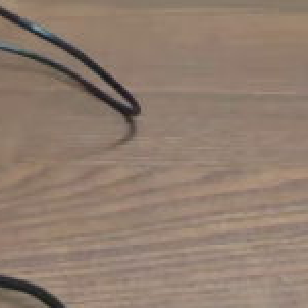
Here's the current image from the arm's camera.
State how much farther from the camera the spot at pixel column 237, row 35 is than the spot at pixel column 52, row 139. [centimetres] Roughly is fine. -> 14 centimetres
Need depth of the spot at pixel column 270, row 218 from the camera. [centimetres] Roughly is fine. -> 38 centimetres
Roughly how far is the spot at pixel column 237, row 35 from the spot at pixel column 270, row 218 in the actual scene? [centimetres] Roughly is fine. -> 24 centimetres
